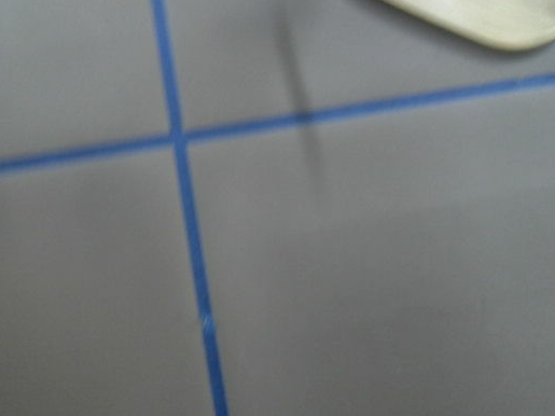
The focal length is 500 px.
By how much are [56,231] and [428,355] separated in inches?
11.37

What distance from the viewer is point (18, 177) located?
35.3 centimetres

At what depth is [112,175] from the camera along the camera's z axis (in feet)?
1.183

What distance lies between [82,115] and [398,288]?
0.874 ft

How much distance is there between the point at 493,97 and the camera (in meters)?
0.394

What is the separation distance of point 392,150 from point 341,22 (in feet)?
0.346

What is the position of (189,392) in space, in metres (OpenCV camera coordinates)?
(-0.064, 0.133, 0.363)

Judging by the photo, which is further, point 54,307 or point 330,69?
point 330,69

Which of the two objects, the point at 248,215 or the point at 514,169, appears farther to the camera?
the point at 514,169

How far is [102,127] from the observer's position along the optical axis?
36.1cm

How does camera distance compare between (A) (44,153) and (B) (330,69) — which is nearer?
(A) (44,153)

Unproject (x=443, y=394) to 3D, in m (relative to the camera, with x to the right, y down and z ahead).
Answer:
(0.124, 0.140, 0.384)

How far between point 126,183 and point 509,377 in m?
0.322

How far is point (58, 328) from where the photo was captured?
35.3cm

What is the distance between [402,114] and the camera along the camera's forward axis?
0.386 meters

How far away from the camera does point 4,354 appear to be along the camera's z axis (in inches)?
13.73

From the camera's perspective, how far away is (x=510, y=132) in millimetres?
396

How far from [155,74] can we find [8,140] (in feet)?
0.382

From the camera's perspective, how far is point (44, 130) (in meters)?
0.356

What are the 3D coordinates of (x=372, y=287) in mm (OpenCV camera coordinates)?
(71, 59, 380)

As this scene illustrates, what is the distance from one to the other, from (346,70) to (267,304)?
186 millimetres
